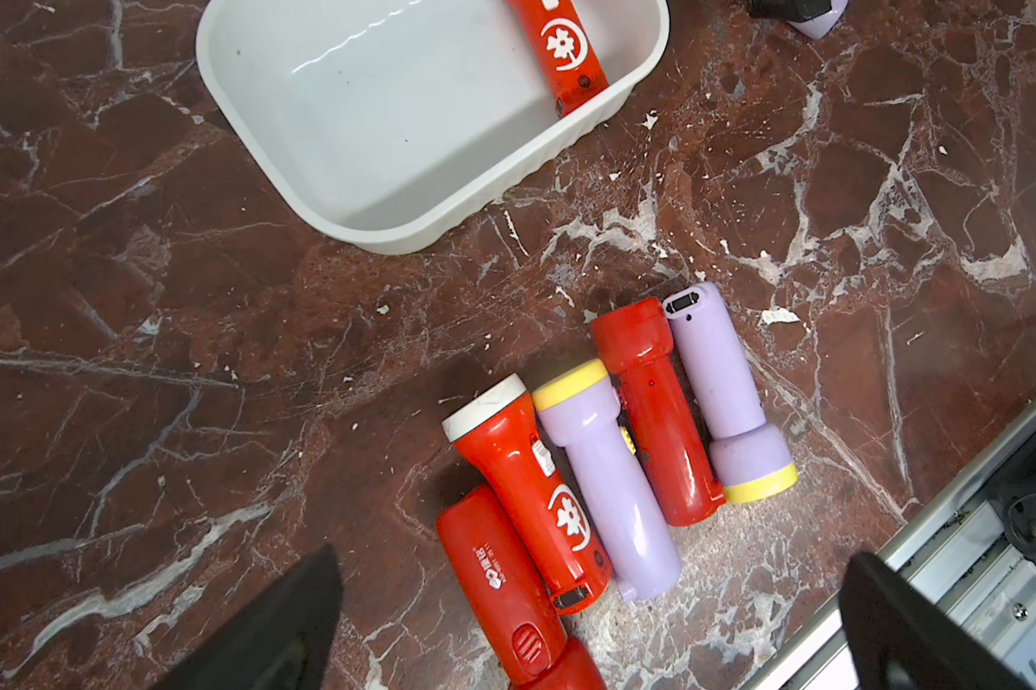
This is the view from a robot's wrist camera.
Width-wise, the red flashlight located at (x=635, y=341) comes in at 1.4 inches.
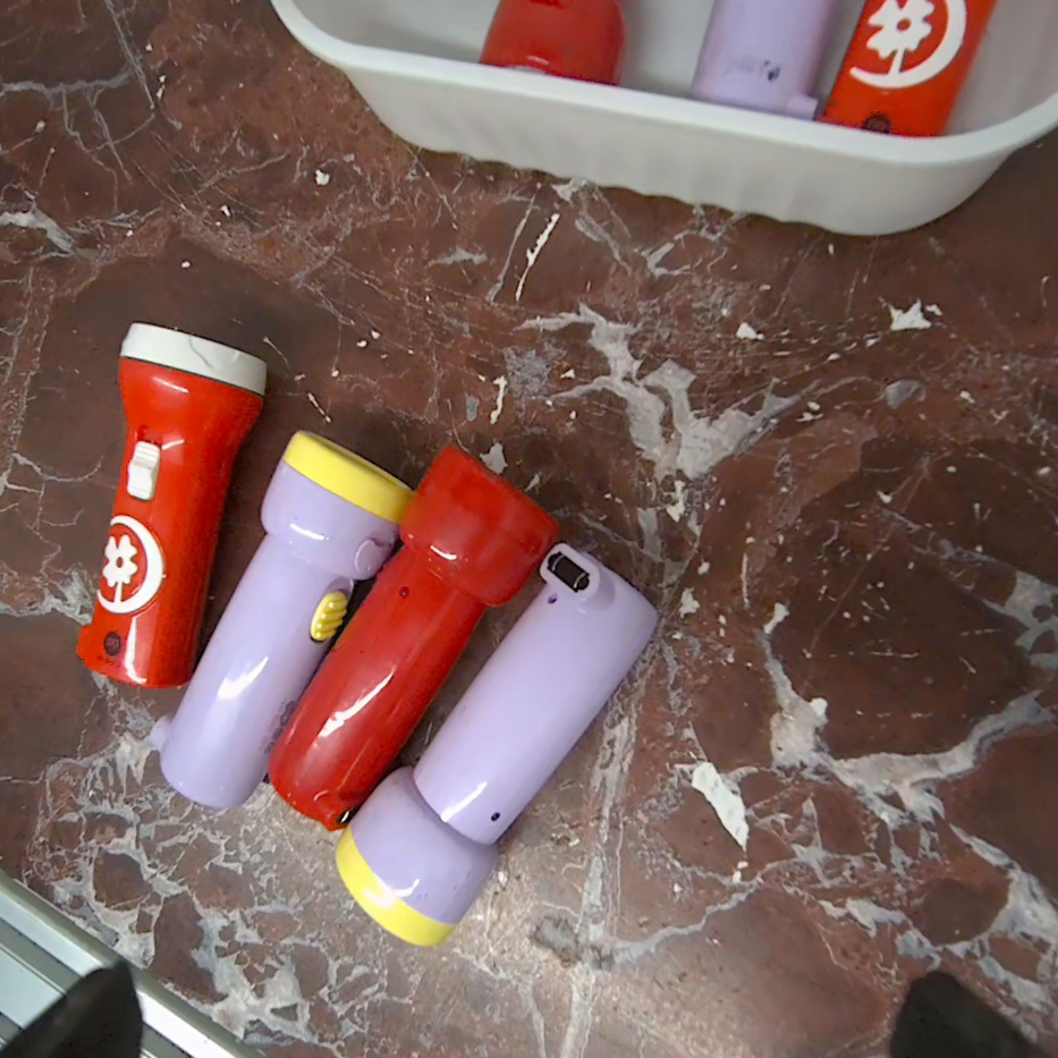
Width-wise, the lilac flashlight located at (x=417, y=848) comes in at 1.4 inches.
